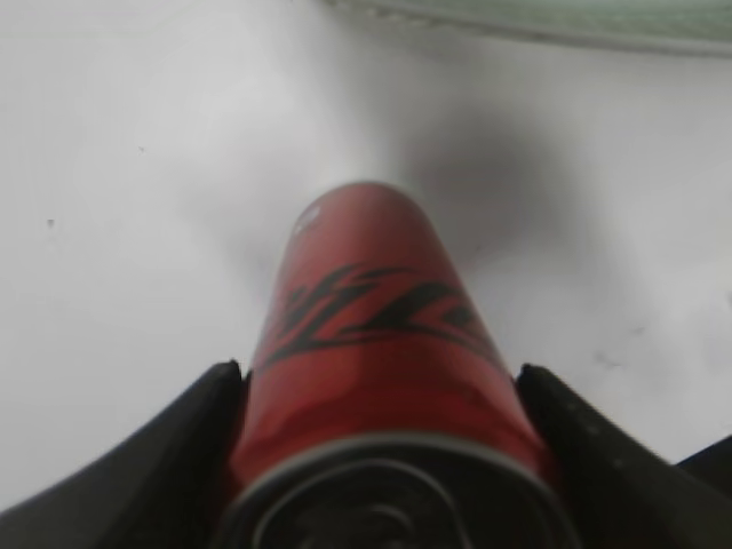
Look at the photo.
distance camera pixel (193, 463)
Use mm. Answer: Roughly 89 millimetres from the viewpoint.
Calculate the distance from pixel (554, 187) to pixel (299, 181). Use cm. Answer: It's about 9.2 centimetres.
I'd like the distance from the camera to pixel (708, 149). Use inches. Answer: It's about 7.8 inches away.
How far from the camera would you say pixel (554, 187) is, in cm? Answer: Its depth is about 20.4 centimetres.
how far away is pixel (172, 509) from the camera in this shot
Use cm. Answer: It's 8.0 centimetres away.
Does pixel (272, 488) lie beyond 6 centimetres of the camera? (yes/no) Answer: Yes.
